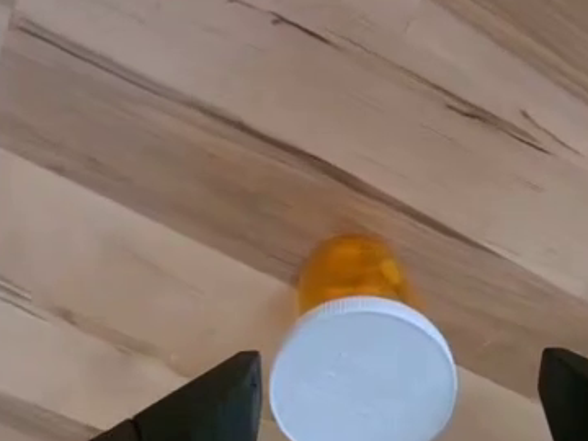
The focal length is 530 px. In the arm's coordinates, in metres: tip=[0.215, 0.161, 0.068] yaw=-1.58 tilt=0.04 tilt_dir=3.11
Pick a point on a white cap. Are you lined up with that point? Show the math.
White cap: pixel (365, 369)
Going straight down, the gripper lands at: (404, 334)
Offset right in the image ≈ -0.009 m
Offset up in the image ≈ -0.009 m
Image right, in the arm's axes = (cos(yaw), sin(yaw)) = (cos(-1.58), sin(-1.58)) = (-0.009, -1.000)
Image up, in the arm's axes = (-sin(yaw), cos(yaw)) = (1.000, -0.009)
Move = offset right * image right + offset up * image up = -0.009 * (-0.009, -1.000) + (-0.009) * (1.000, -0.009) = (-0.009, 0.009) m
New position = tip + move = (0.215, 0.161) + (-0.009, 0.009) = (0.206, 0.170) m
Distance to move = sqrt((-0.009)^2 + 0.009^2) = 0.013 m
Lined up (within 0.02 m)? 0.013 < 0.02, so yes
